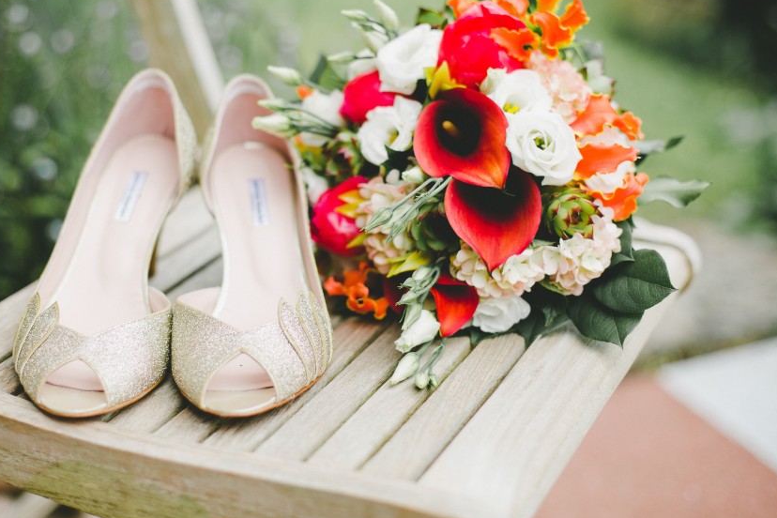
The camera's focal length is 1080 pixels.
- Distance of the bridal bouquet near (479, 170) relative to the gold glitter shoe near (111, 263)? Use cm.
- 28.1 centimeters
- The spot at (227, 418) and the spot at (309, 354): distance? Use cm.
- 6.4 centimeters
- Let me know the depth of the spot at (227, 418). Use cm.
- 67.0 centimeters
- Is it the case that the gold glitter shoe near (111, 263) lies farther from the camera than the bridal bouquet near (479, 170)? Write 1 for yes and 0 for no.
- 1
- camera to the spot at (508, 326) distance pls
Use cm.
- 72.8 centimeters
- What's the distance from my viewpoint to the spot at (368, 88)? Use cm.
- 73.1 centimeters
